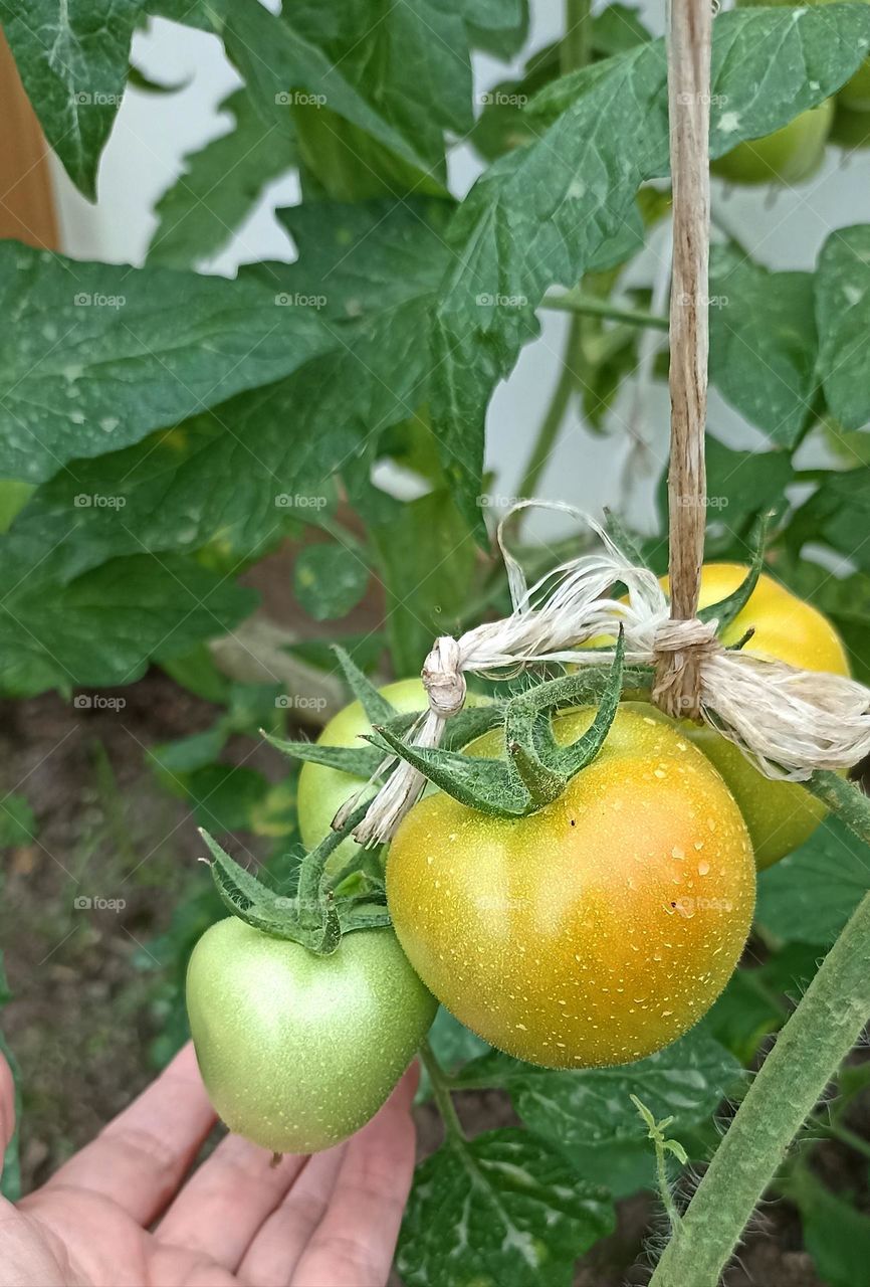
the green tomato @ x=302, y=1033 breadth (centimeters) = 4.8
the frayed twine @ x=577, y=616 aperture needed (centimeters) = 2.5
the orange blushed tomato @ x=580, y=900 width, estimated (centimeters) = 6.5
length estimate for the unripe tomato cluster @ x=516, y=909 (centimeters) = 14.3
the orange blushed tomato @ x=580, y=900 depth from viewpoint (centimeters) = 26.3
